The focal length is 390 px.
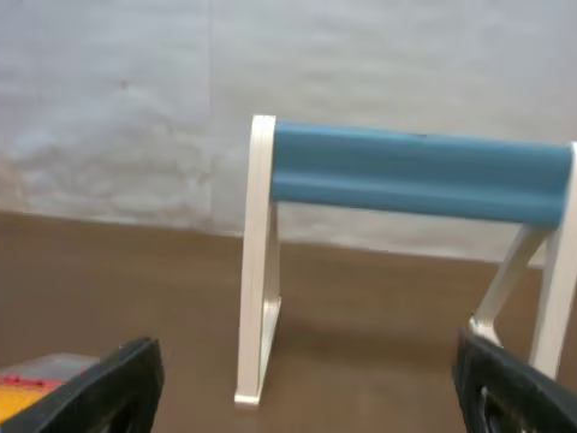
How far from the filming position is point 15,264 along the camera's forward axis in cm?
62.2

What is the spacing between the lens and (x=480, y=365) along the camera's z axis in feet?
0.270

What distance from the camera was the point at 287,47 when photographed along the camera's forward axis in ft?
1.969

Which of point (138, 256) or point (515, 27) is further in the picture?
point (138, 256)

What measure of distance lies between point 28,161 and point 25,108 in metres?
0.096

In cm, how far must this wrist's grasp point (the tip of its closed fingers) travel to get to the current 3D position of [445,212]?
28.3

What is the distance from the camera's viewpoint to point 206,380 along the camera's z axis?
0.437 metres

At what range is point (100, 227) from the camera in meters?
0.732

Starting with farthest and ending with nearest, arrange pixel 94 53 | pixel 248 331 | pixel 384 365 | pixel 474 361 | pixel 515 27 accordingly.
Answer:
pixel 94 53
pixel 515 27
pixel 384 365
pixel 248 331
pixel 474 361

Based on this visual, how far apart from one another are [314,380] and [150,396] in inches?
15.04

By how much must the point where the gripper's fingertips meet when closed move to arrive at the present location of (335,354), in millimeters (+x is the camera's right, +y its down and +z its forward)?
(53, 137, 377)

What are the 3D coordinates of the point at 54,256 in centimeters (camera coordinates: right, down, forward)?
(-37.3, 6.5, 64.6)

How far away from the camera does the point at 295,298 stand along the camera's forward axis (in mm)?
572

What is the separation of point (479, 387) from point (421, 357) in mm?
433

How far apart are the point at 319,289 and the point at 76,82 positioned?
1.708ft

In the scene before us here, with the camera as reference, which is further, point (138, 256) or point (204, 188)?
point (204, 188)

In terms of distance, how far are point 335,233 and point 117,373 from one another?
63.5 cm

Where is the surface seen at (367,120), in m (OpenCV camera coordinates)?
(0.126, -0.152, 0.622)

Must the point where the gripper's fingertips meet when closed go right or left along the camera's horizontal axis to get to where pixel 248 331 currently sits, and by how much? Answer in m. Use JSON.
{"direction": "left", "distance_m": 0.045}

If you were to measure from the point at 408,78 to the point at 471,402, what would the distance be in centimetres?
58.2

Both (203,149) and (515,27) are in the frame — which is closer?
(515,27)

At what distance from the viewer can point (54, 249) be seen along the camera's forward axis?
66.5cm

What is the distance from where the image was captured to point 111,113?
0.677 meters

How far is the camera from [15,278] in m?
0.591

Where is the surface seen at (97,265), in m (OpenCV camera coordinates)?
(-0.297, 0.076, 0.630)

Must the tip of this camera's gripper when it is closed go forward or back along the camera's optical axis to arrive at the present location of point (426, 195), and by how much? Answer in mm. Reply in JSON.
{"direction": "forward", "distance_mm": 246}

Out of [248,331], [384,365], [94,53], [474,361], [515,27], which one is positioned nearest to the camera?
[474,361]
